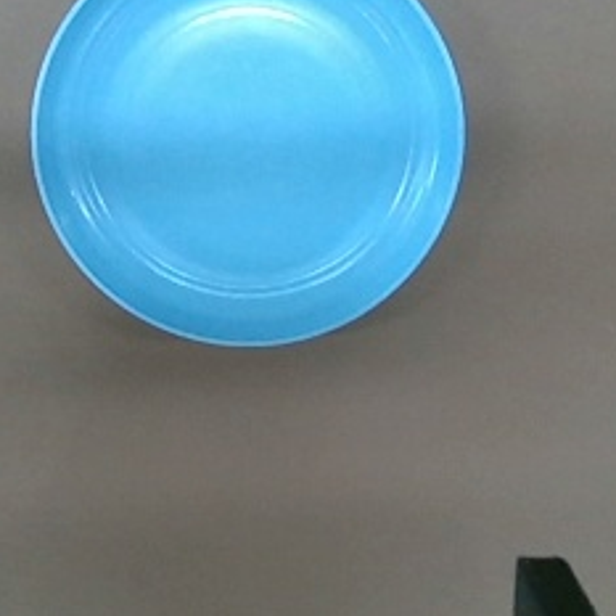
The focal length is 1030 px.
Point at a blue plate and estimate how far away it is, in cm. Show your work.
Position in the image: (252, 122)
Opposite edges: (33, 133), (461, 133)
Span in pixels = 461 − 33 = 428 px
True span ≈ 19.5 cm
Distance from the camera = focal length × true span ÷ span in pixels = 1030 × 19.5 ÷ 428 = 46.9 cm
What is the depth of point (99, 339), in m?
0.51
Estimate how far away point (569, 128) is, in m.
0.50
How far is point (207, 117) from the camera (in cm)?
47.9
